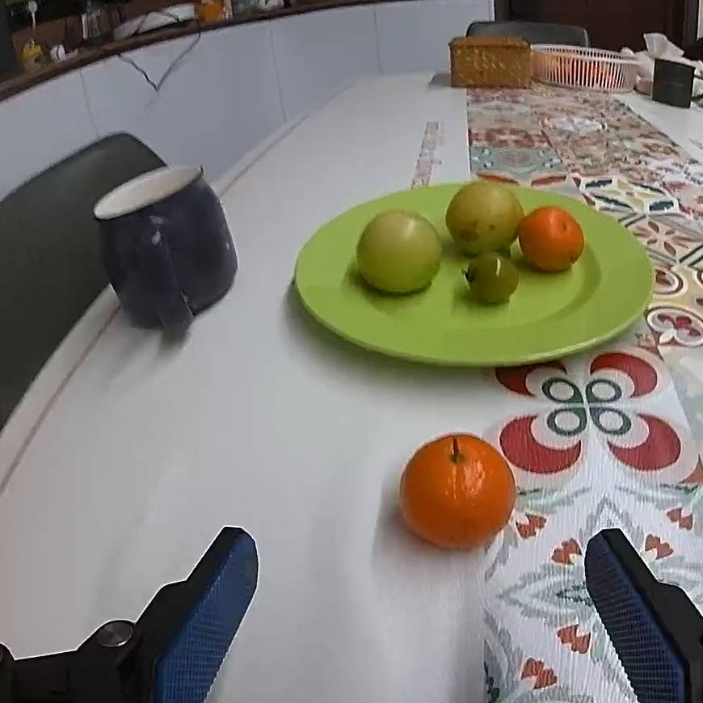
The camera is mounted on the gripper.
Edge to edge, how wide is the stemmed tangerine at 456,491 (centimeters)? Return JSON. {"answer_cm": 4.0}
Depth-wise, which is further back, the orange tangerine at 551,237 or the stemmed tangerine at 456,491? Return JSON. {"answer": "orange tangerine"}
